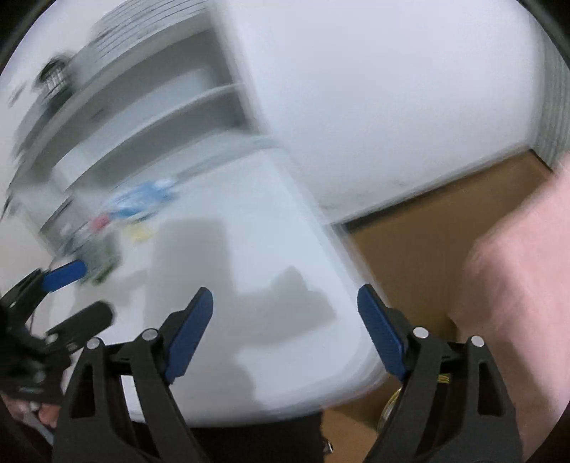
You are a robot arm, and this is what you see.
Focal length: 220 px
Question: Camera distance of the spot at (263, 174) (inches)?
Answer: 12.0 in

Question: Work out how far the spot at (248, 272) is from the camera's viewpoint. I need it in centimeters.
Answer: 20.1 cm

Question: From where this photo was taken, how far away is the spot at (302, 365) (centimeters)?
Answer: 13.6 cm

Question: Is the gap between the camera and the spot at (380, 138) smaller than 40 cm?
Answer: nope

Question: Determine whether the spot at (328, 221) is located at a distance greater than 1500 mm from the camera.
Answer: nope

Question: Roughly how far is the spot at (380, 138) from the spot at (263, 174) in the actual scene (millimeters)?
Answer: 621 mm

